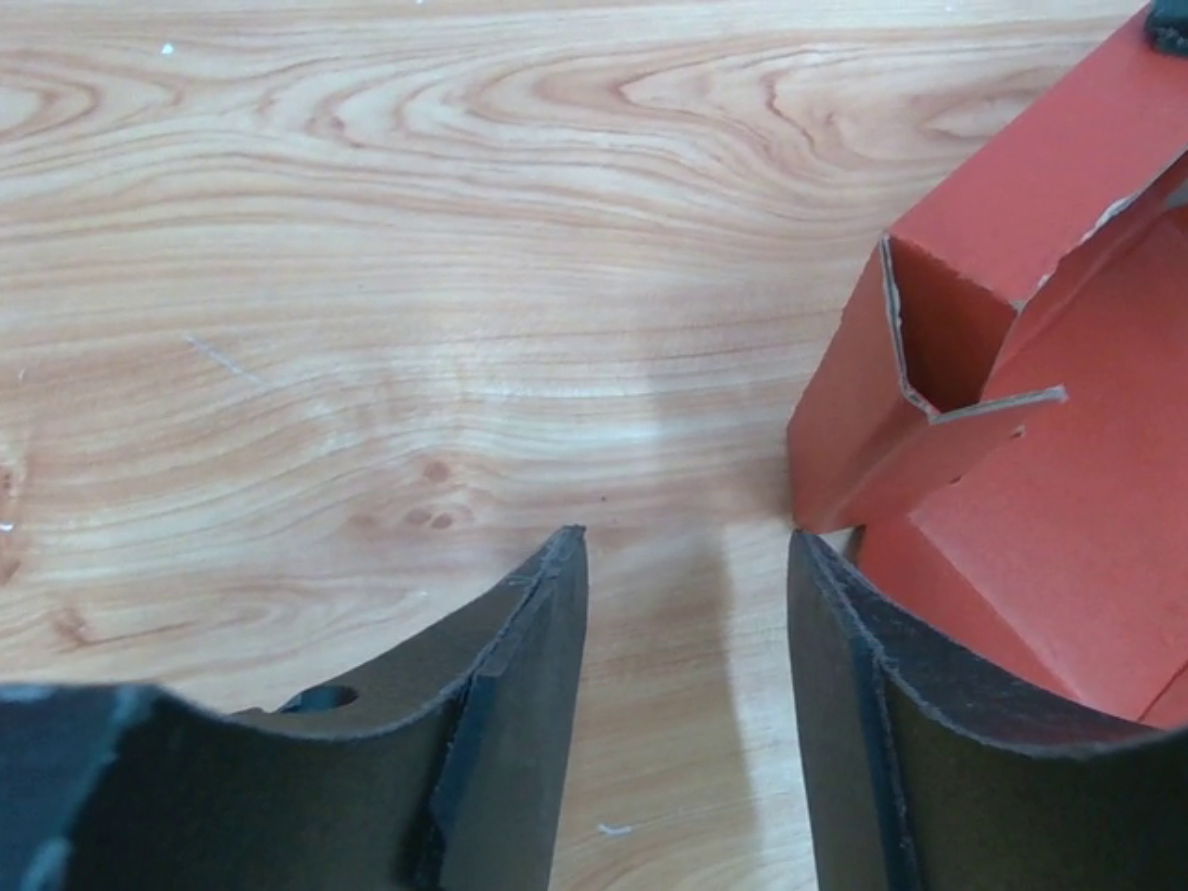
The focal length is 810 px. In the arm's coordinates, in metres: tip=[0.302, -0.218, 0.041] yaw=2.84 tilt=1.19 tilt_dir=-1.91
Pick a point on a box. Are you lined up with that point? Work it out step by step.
Box: at (1155, 446)
Going straight down, the gripper lands at: (669, 572)
Error right in the picture ≈ 0.117 m
Error up in the picture ≈ 0.032 m
Picture right, in the arm's axes = (cos(yaw), sin(yaw)) = (cos(2.84), sin(2.84)) = (-0.955, 0.297)
Picture up, in the arm's axes = (-sin(yaw), cos(yaw)) = (-0.297, -0.955)
Move = error right * picture right + error up * picture up = 0.117 * (-0.955, 0.297) + 0.032 * (-0.297, -0.955) = (-0.121, 0.004) m
New position = tip + move = (0.302, -0.218) + (-0.121, 0.004) = (0.181, -0.214) m
Distance to move = sqrt((-0.121)^2 + 0.004^2) = 0.121 m
Lined up (within 0.02 m)? 0.121 >= 0.02, so no
